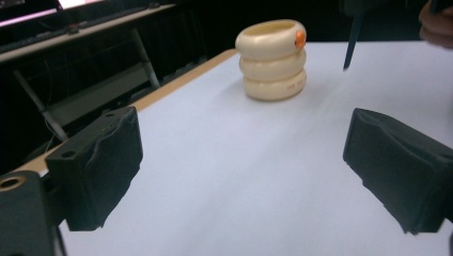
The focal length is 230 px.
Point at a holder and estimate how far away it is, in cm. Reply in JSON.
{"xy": [272, 58], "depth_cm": 32.2}
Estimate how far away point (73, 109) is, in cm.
152.8
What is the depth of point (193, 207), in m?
0.228
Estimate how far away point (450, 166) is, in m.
0.058
